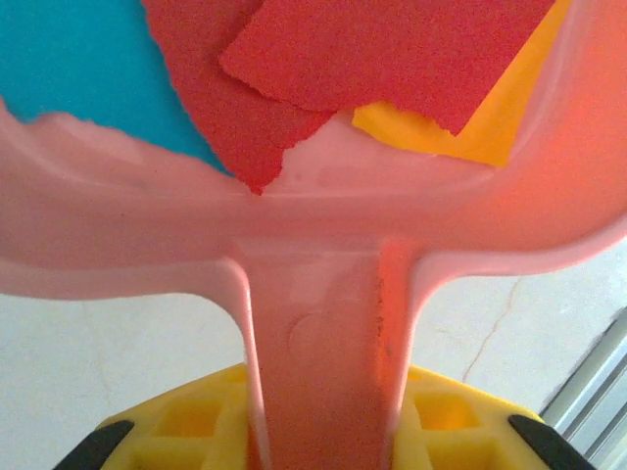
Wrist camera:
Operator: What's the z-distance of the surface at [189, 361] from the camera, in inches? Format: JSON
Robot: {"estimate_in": 6.7}
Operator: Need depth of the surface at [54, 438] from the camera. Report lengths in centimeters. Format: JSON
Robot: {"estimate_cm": 16.7}
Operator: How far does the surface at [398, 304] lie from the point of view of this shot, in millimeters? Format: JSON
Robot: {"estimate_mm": 64}
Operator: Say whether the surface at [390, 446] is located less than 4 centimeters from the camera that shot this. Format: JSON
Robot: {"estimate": false}
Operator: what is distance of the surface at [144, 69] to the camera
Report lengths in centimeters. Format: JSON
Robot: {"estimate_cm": 7.5}
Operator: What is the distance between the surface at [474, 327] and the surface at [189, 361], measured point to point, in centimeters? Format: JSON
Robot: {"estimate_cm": 14.4}
